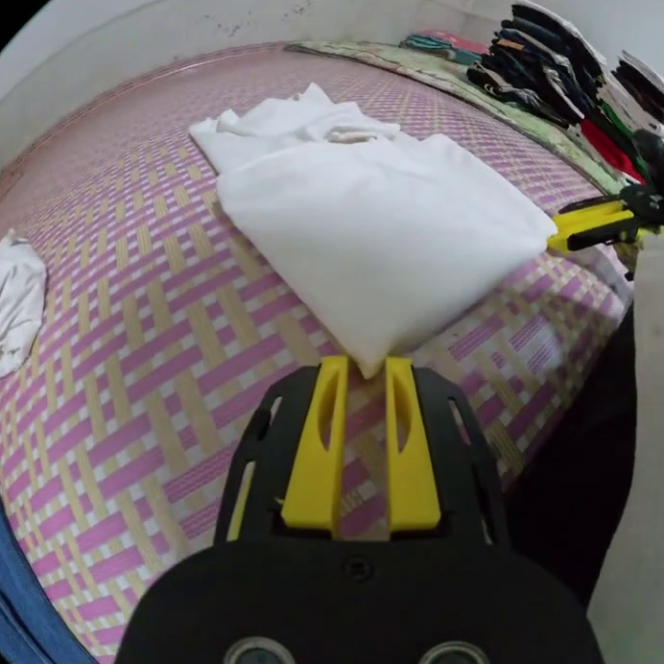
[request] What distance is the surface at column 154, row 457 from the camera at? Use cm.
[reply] 16.9 cm
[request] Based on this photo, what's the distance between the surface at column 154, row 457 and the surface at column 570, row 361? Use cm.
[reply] 40.2 cm
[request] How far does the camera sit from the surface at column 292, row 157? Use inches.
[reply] 11.1 in
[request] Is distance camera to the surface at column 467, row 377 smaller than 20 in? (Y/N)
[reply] Y
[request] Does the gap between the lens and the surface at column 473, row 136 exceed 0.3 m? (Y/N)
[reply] Y
